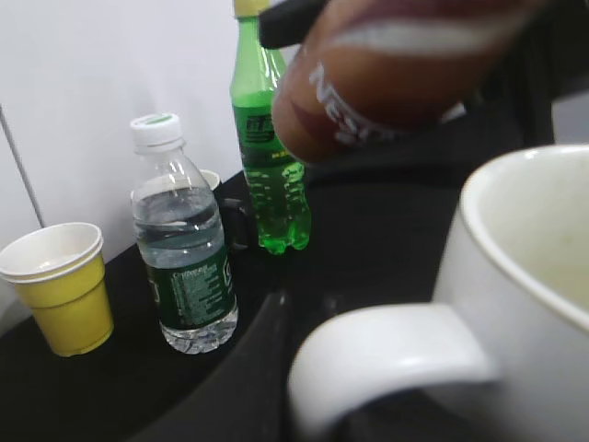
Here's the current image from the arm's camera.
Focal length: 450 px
1. What is the true 3D distance from pixel (397,275) to the green bottle at (268,157)? No need to be exact.
~16 cm
2. What distance is the green bottle at (268,157) from the camera at? No need to be exact.
~41 cm
3. Along the viewing direction, how far away is pixel (94,381)? No need to be exact.
~32 cm
4. Looking at this photo, what's the depth of pixel (343,233)? No need to be exact.
~48 cm
